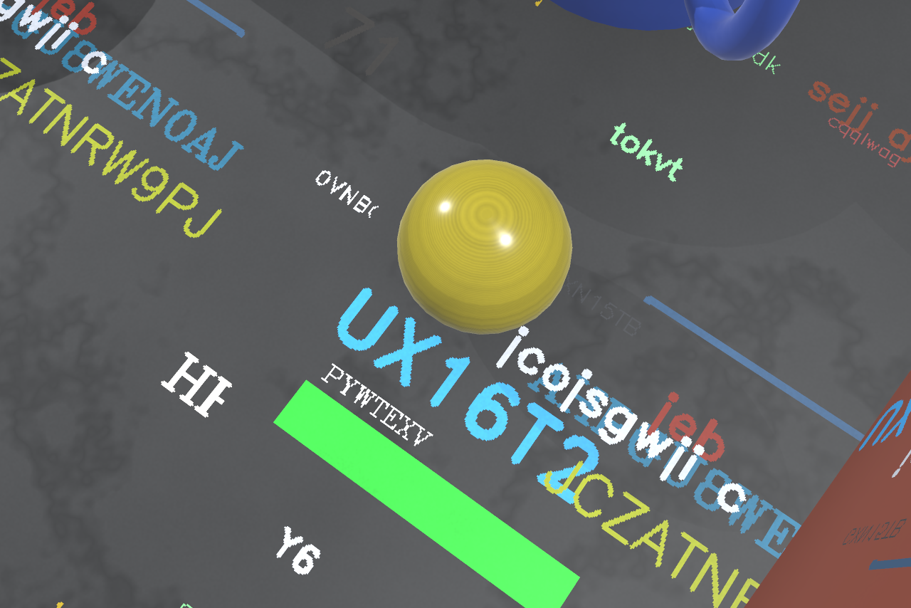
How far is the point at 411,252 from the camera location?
213 millimetres

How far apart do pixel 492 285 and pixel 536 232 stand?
15 mm

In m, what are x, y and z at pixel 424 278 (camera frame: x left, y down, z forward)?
(0.007, -0.005, 0.211)

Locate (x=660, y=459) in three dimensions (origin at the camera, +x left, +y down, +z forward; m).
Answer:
(-0.048, 0.036, 0.230)

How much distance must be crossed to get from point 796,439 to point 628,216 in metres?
0.07

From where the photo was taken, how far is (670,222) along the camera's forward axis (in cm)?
24.7

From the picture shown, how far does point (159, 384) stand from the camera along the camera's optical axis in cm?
23.5

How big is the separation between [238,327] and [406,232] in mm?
53

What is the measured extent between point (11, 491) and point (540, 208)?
13.8 cm

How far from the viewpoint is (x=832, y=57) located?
0.856ft

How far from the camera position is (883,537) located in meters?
0.17

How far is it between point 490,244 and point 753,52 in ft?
0.23

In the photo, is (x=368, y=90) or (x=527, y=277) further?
(x=368, y=90)

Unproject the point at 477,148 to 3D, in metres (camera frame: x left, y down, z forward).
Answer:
(-0.006, -0.040, 0.253)

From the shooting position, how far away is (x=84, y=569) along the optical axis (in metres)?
0.22

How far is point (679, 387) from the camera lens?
0.23 m

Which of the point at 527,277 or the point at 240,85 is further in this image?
the point at 240,85

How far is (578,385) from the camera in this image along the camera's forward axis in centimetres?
23.5

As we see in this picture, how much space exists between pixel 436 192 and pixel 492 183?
1.2 centimetres

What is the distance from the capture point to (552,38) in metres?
0.26

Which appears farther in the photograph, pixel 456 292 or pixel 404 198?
pixel 404 198
